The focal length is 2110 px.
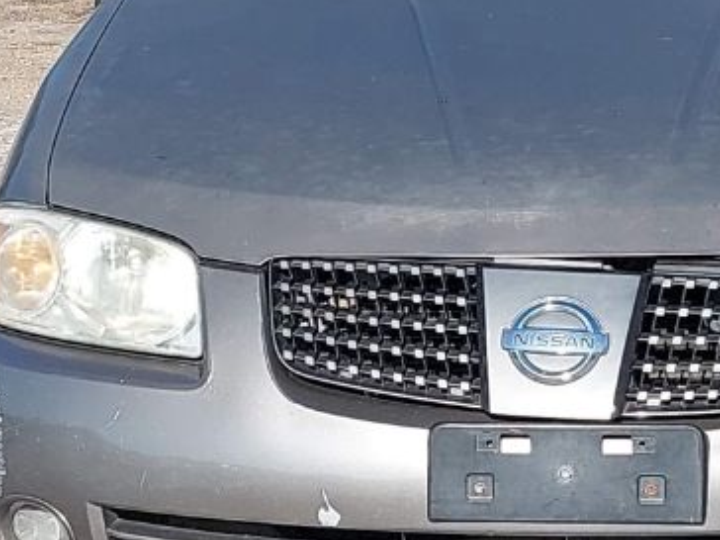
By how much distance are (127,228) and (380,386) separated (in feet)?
1.56

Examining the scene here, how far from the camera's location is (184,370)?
305 cm

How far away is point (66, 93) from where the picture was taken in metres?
3.52

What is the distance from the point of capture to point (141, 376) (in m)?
3.06

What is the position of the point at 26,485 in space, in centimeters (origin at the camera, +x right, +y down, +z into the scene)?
(-48, 31, 312)

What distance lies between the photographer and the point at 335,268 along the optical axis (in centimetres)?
299

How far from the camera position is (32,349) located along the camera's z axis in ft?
10.4

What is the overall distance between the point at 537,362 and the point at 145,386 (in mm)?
564

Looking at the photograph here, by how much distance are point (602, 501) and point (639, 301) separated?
28cm

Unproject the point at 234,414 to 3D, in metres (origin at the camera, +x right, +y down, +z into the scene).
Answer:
(-0.17, 0.20, 2.97)

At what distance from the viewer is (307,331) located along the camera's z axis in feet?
9.83

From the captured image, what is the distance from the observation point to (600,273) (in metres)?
2.92

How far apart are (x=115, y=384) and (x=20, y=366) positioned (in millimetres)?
175

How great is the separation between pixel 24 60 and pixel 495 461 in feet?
22.1

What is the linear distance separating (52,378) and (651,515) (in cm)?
89

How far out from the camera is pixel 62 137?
132 inches

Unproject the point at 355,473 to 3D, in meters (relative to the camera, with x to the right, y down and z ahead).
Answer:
(-0.01, 0.28, 2.90)

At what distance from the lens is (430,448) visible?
2.90 meters
